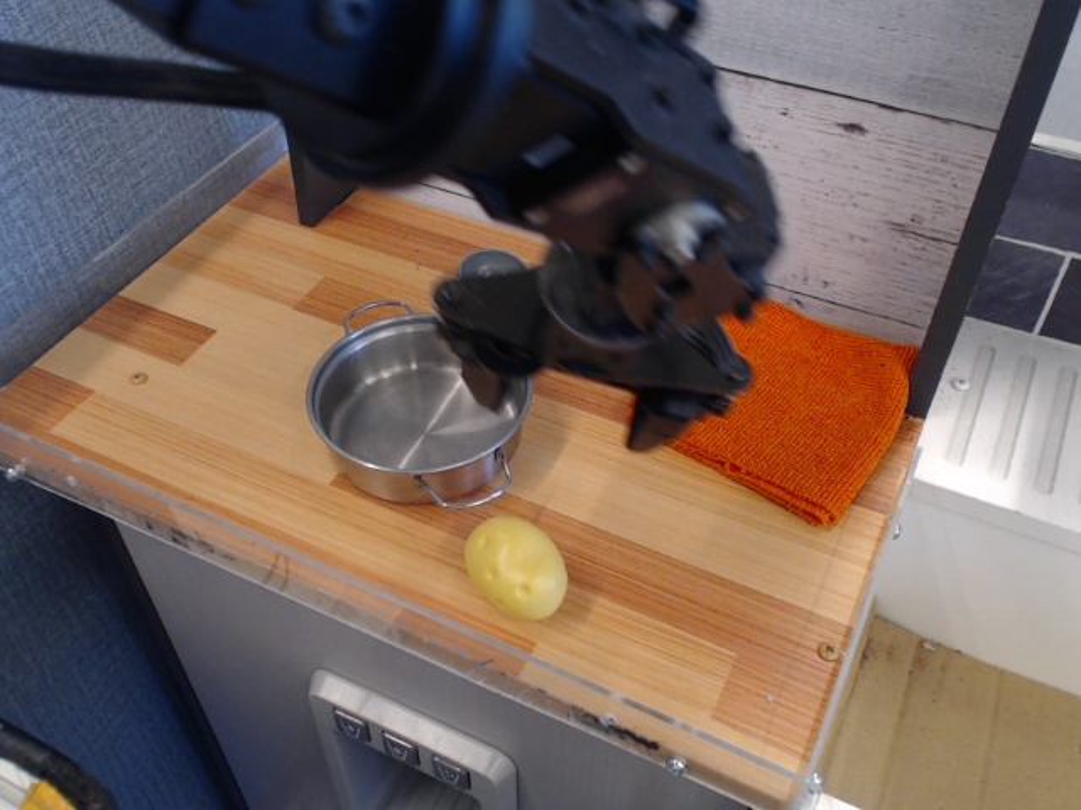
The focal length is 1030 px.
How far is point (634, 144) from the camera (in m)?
0.18
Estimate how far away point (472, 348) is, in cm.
33.1
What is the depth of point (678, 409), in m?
0.33
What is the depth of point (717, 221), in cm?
21.2
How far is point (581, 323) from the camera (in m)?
0.27
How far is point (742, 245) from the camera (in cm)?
24.5
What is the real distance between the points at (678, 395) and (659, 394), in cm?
0.7
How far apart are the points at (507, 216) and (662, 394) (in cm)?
15.5
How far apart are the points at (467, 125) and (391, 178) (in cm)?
1.5
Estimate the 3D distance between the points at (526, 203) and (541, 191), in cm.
0.4
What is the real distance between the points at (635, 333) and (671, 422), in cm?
6.7
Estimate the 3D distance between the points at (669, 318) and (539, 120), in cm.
9.0
